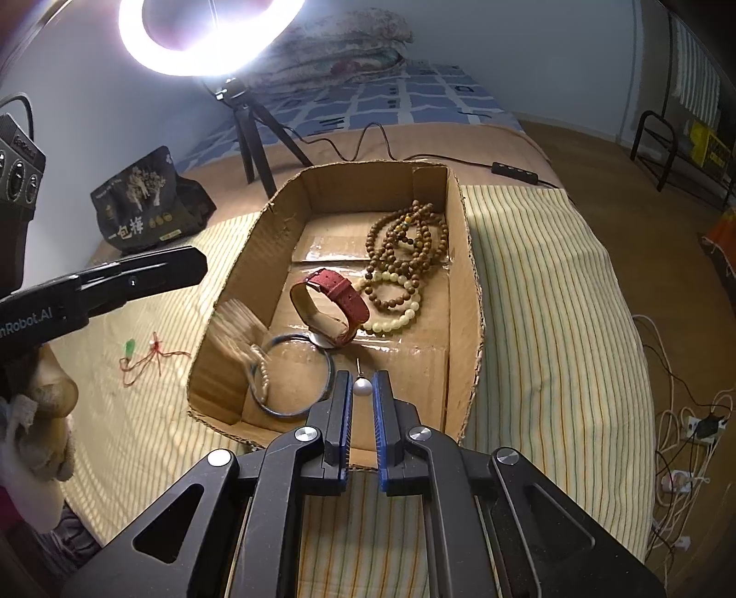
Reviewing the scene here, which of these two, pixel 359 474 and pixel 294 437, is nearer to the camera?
pixel 294 437

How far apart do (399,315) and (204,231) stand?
318mm

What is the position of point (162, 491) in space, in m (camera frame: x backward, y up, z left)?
(-0.166, -0.167, 0.181)

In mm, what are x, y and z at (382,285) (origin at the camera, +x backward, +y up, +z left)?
(-242, 17, -17)

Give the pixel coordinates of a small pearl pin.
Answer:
(362, 387)

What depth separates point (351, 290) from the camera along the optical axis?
18.6 centimetres

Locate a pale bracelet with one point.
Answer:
[400, 313]

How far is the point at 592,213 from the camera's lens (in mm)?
712

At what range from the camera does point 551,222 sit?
0.254 metres

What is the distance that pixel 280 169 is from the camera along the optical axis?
428mm

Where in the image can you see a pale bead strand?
(239,331)

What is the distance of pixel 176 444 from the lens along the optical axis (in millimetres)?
191

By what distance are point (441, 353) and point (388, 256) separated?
0.318ft

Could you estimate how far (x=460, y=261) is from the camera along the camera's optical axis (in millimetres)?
200

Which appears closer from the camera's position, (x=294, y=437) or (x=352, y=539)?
(x=294, y=437)

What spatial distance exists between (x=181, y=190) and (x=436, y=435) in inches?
16.24

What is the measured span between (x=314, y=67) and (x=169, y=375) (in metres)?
1.093

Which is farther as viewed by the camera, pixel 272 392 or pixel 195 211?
pixel 195 211

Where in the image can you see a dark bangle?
(295, 373)

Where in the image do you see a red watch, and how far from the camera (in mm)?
[338, 299], 180 mm

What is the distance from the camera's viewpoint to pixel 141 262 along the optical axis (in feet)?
0.311

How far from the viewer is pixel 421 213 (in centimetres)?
24.5
